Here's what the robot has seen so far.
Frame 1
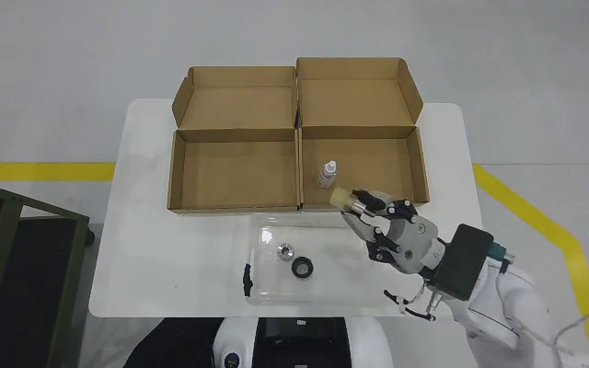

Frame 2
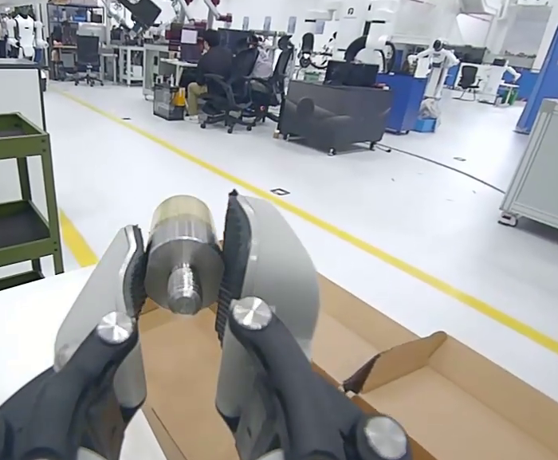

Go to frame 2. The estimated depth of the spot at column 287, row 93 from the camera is 424 centimeters.
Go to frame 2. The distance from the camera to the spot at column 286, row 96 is 426 centimeters.
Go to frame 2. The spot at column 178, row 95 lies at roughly 447 centimeters from the camera.
